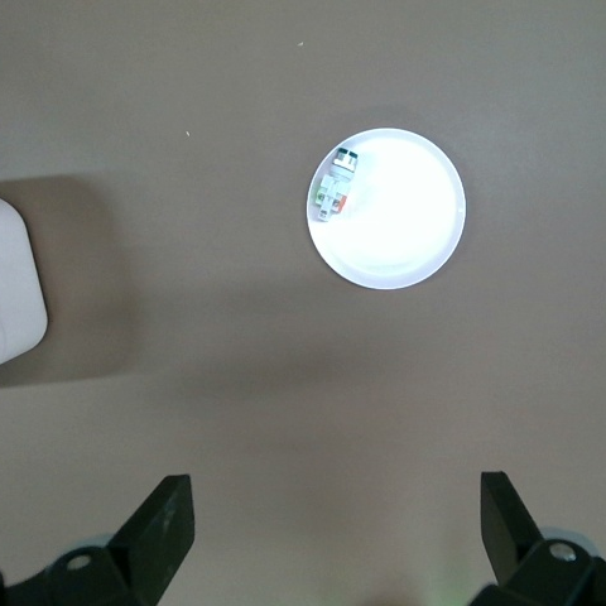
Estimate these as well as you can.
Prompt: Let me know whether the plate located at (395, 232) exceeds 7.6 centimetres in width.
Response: yes

